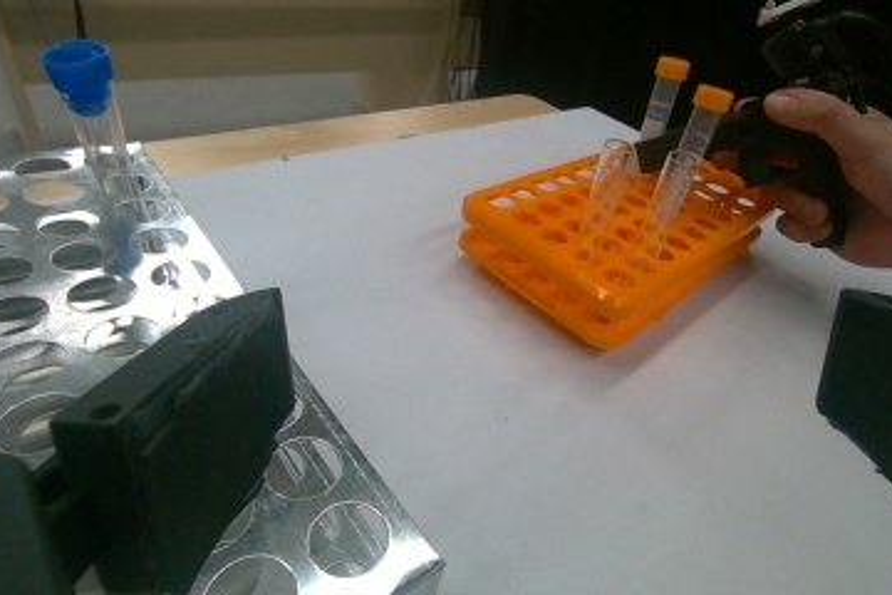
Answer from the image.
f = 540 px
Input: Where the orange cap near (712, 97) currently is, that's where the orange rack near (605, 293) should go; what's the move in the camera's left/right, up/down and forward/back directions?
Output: Right 2.7 in, up 4.5 in, forward 1.3 in
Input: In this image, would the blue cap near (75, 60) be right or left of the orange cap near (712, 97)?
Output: Left
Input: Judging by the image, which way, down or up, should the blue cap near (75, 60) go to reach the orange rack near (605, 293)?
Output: Down
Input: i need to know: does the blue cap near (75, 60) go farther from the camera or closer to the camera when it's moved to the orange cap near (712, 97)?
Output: Farther
